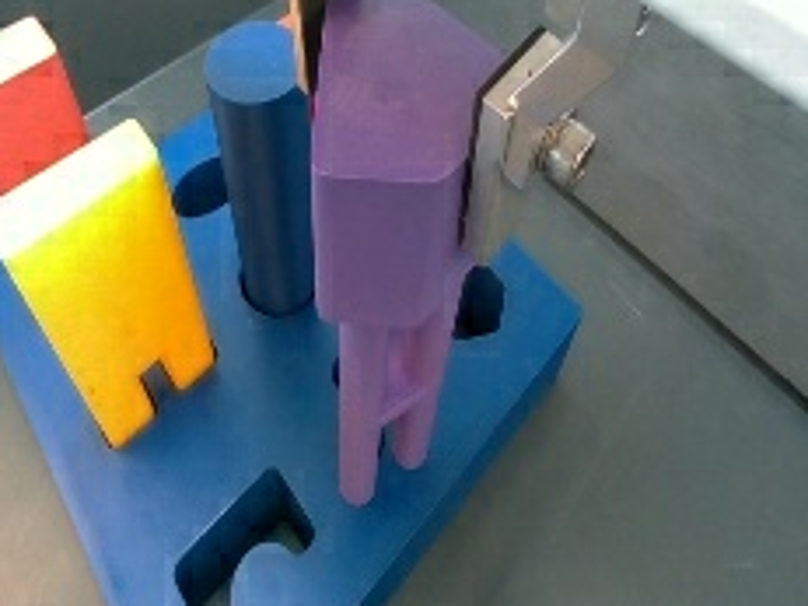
<question>The blue board at (x=225, y=467) stays put; if you carried the yellow block at (x=92, y=243) there, would you move it right or left across the image?</question>
<answer>right</answer>
<question>relative to the yellow block at (x=92, y=243), is the blue cylinder left or right in the picture?</question>
<answer>right</answer>
<question>Judging by the image, which way, down or up, should the blue board at (x=225, y=467) go to reach the blue cylinder?</question>
<answer>up</answer>
<question>which way does the blue cylinder move in the image to get to the yellow block at (x=92, y=243), up or down?</question>
<answer>down</answer>
